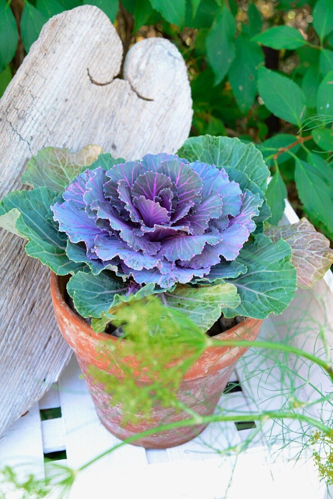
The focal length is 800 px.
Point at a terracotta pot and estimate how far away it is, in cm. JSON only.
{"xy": [190, 389], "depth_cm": 77.6}
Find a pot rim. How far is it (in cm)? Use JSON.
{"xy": [108, 337], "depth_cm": 73.7}
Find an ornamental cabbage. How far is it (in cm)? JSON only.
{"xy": [158, 217], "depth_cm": 76.6}
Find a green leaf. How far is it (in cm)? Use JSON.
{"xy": [228, 156], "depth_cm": 88.0}
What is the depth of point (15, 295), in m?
0.86
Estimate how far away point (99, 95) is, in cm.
94.2
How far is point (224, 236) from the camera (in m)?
0.78
